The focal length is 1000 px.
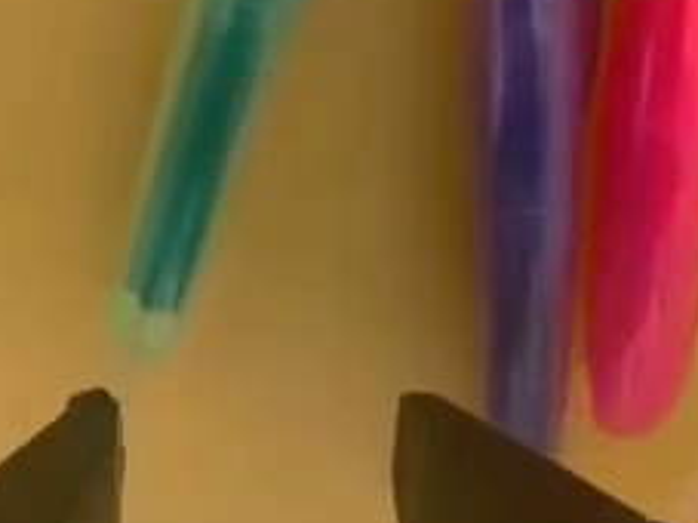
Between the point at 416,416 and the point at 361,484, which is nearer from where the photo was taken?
the point at 416,416

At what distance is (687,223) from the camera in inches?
4.70

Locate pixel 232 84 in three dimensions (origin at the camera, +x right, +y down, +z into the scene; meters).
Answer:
(-0.013, -0.020, 0.112)

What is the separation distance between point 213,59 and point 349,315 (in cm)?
3.7

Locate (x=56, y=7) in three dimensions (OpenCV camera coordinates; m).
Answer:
(-0.033, -0.029, 0.109)

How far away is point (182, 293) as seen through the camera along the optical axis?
12.2 centimetres

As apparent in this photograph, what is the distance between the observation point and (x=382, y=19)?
0.379ft

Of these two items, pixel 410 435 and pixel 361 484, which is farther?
pixel 361 484

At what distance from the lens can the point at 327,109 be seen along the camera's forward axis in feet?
0.388

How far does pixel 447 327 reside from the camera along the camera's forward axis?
131 millimetres

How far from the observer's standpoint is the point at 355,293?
128 mm

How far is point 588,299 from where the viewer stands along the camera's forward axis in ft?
0.411

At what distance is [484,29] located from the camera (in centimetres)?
11.3

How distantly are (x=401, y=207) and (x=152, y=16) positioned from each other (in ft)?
0.123

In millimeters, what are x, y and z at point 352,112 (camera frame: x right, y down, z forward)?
(0, -17, 119)

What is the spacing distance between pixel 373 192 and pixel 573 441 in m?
0.045

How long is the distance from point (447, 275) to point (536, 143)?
0.070 feet

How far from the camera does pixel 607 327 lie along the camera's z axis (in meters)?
0.125

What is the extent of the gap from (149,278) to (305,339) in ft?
0.074

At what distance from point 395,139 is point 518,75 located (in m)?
0.016

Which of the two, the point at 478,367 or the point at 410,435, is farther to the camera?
the point at 478,367
